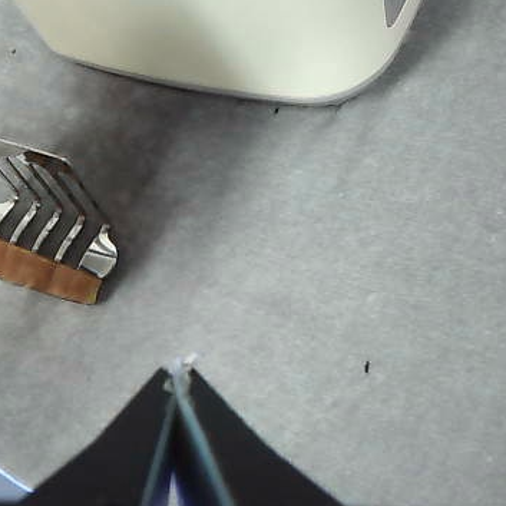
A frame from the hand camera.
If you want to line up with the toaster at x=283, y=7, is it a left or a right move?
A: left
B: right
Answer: B
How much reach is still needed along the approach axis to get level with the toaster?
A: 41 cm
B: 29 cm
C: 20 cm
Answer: C
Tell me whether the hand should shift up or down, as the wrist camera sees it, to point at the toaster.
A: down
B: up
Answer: B
